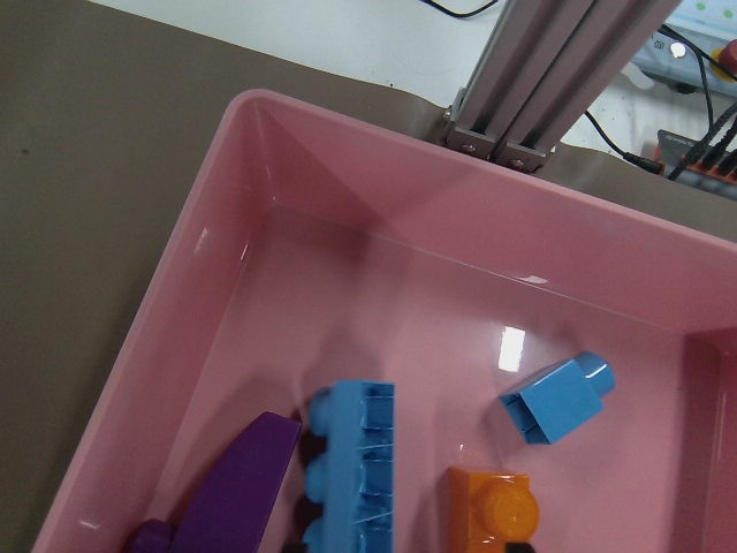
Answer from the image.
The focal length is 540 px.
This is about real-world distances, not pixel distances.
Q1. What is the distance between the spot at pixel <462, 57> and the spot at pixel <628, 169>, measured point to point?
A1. about 216 millimeters

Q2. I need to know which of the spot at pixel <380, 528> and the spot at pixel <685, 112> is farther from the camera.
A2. the spot at pixel <685, 112>

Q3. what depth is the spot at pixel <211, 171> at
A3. about 228 millimeters

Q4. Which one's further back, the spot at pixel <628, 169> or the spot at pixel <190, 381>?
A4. the spot at pixel <628, 169>

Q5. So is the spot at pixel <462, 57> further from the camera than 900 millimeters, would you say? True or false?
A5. false

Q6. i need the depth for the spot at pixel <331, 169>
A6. about 275 millimeters

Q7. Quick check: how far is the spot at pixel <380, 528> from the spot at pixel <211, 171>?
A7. about 170 millimeters

